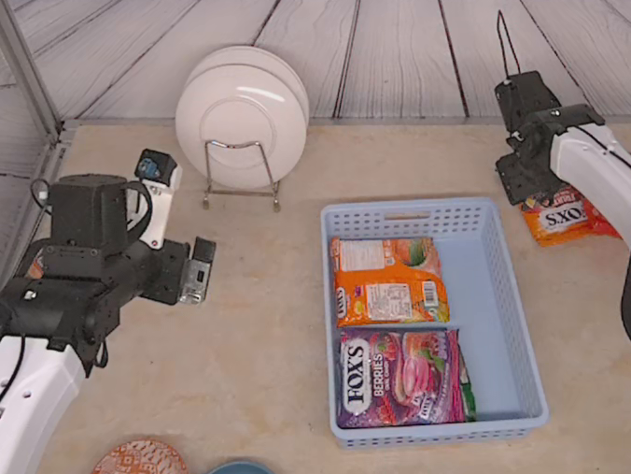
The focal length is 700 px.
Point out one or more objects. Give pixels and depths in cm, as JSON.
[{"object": "green Fox's spring tea bag", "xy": [467, 392], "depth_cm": 88.2}, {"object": "white plate", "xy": [241, 113], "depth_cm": 103.2}, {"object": "wire plate stand", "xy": [274, 194], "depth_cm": 110.4}]
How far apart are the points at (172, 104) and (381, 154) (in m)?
0.36
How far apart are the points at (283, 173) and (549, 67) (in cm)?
48.2
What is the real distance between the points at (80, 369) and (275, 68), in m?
0.62
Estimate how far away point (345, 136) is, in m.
1.22
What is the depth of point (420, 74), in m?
1.19
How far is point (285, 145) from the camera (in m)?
1.06
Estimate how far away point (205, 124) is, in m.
1.04
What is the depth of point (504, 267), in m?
0.95
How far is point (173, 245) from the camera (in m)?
0.70
